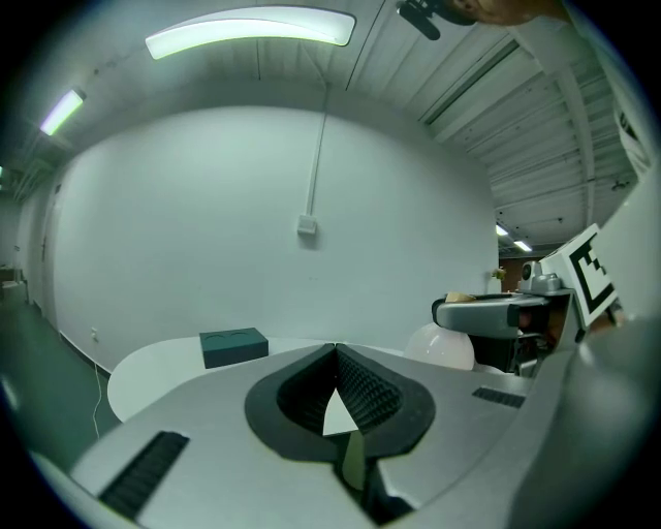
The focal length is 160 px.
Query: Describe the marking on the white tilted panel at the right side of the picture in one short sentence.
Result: It has a blocky black square pattern, like a fiducial marker.
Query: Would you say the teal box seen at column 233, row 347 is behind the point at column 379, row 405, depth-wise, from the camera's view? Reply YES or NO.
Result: YES
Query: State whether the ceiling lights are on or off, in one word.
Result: On
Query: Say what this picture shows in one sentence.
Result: A fisheye view from a gripper shows its grey body and dark jaws in front of a white surface with a dark teal box, in a room with a plain wall and ceiling lights.
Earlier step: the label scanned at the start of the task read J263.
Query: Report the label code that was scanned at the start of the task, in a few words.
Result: The code was J263.
